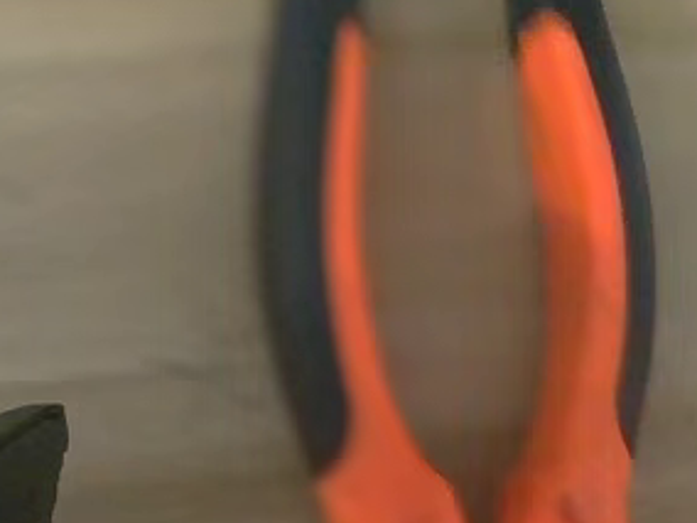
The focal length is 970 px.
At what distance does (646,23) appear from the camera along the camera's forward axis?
15.8 centimetres

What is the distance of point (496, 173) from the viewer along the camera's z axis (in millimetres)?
148

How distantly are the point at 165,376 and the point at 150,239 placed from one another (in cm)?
2.0

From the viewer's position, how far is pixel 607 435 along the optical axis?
0.437 ft

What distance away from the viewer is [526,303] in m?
0.145

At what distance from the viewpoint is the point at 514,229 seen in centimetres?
14.7

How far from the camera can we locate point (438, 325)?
14.2 cm

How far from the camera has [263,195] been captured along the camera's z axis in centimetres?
13.3

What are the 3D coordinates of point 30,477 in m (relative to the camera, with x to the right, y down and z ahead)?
(-0.030, 0.020, 0.088)

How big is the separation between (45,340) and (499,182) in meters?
0.070

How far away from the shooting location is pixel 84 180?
13.6 centimetres

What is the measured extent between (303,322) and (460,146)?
0.129 ft

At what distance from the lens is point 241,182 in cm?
14.0

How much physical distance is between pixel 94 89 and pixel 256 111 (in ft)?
0.077

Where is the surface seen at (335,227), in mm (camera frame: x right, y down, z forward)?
(-2, -4, 130)

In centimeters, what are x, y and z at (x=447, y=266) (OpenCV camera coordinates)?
(1.4, 0.1, 14.4)

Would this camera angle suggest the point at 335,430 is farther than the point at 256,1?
No

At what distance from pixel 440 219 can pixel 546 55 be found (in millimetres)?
27

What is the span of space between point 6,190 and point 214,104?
0.106ft
